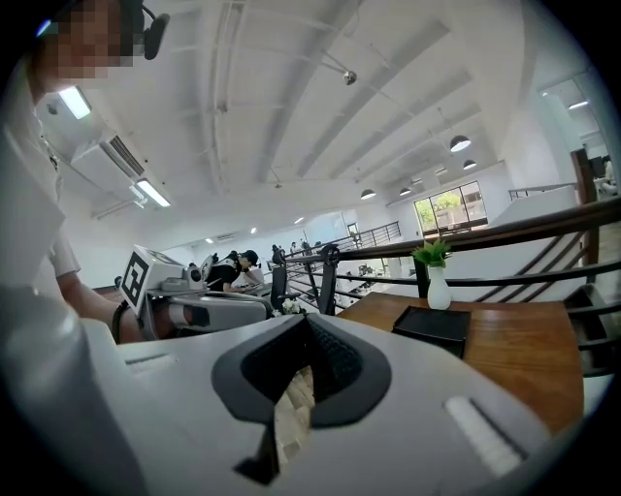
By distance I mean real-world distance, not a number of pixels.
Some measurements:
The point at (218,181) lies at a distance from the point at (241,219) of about 5.1 feet.
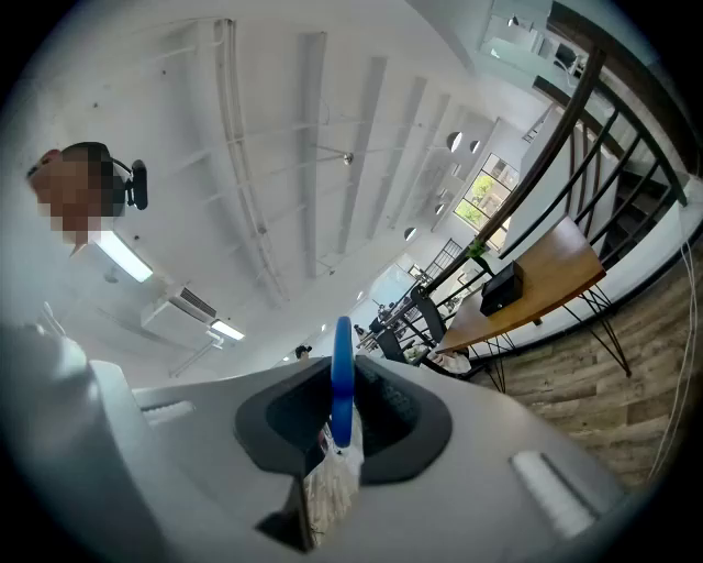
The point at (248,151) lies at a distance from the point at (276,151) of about 2.0 feet.
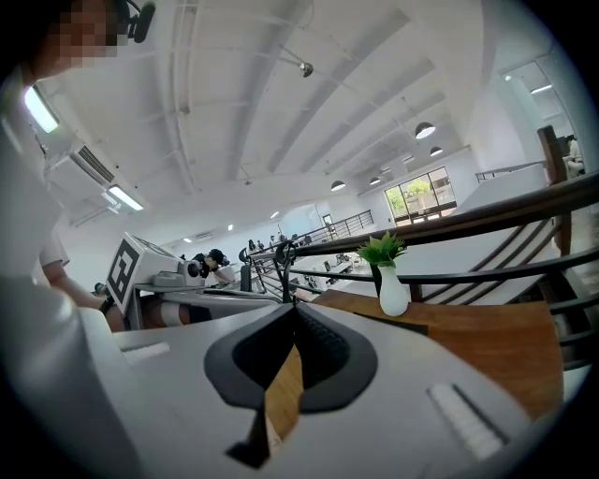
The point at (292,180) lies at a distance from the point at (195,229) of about 13.6 feet.
